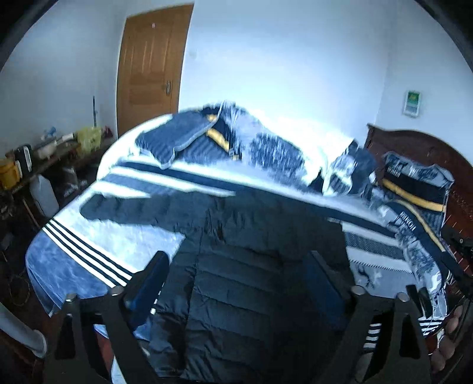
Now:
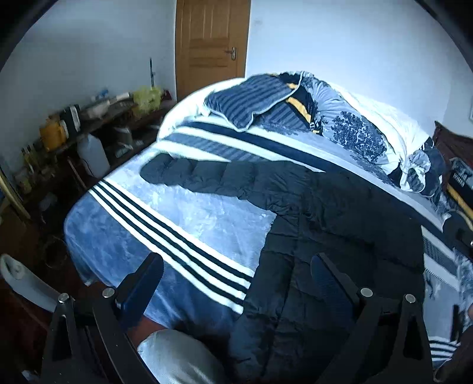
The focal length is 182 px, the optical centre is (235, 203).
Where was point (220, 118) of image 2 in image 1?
[147, 156]
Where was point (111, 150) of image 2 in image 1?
[59, 190]
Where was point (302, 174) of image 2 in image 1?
[206, 200]
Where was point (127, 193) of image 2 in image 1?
[71, 229]
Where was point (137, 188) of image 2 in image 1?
[78, 225]
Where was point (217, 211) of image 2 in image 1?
[137, 238]
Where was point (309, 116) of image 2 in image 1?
[227, 144]
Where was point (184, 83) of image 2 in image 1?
[124, 119]
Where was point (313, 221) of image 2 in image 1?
[214, 238]
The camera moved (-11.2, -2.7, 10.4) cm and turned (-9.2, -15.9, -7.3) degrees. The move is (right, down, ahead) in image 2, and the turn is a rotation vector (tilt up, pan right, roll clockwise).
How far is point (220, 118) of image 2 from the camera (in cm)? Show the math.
Match in image 1: (147, 156)
Lens distortion: too large to triangulate
Depth by eye ≈ 92.2 cm
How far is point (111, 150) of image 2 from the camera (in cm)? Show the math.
Match in image 1: (59, 190)
Lens distortion: too large to triangulate
Depth by eye ≈ 132.2 cm
